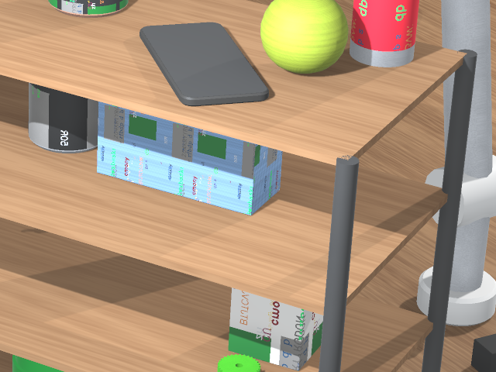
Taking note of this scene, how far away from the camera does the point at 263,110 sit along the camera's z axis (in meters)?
1.66

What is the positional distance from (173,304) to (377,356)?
0.21 metres

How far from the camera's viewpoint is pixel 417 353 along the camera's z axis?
2.14 meters

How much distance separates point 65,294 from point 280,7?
0.39m

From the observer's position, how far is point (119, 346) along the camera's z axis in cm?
184.3

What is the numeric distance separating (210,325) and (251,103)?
29.5cm

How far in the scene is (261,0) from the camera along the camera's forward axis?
3.03 meters

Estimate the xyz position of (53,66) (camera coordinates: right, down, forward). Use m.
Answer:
(-0.167, -0.103, 1.719)

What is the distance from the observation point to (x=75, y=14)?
181.5 centimetres

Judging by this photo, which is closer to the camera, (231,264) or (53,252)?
(231,264)

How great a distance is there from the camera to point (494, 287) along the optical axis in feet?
7.25

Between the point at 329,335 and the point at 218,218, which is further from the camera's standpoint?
the point at 218,218

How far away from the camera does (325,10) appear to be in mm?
1699

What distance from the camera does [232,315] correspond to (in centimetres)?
182.9

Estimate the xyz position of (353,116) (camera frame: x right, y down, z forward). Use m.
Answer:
(0.087, -0.058, 1.661)

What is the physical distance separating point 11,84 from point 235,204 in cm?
34.1

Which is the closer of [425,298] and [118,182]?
[118,182]
